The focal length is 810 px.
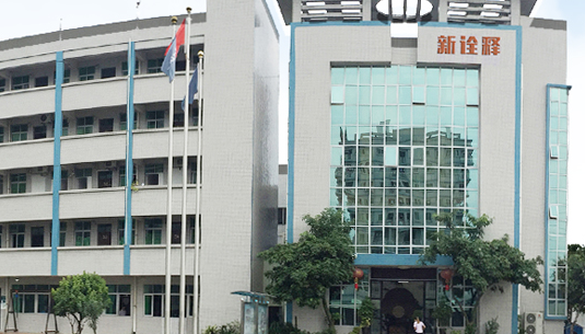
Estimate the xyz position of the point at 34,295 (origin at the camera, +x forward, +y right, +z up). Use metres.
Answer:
(42.01, -13.16, -6.53)

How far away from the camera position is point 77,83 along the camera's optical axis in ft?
132

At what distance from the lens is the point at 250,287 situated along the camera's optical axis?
3591cm

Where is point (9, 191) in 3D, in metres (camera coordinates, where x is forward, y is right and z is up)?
(42.96, -14.77, -1.25)

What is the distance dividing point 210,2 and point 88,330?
1688 centimetres

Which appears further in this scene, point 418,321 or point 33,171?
point 33,171

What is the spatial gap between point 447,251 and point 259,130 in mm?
10754

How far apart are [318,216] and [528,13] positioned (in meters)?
15.3

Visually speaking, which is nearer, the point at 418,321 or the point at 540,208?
the point at 418,321

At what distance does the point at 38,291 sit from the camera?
41838mm

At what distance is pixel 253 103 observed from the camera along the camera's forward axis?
36.5 meters

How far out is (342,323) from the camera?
117ft

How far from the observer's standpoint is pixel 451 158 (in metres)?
36.1

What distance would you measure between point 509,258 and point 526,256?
456 cm

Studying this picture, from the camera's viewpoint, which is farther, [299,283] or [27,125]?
[27,125]

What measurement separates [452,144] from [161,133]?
13417 mm

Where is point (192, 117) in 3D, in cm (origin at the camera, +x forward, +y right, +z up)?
(3897, -475, 236)

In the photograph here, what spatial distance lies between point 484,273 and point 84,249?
19024 millimetres

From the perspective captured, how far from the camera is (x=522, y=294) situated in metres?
37.7

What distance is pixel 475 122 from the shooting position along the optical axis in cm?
3635

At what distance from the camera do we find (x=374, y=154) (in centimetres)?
3618
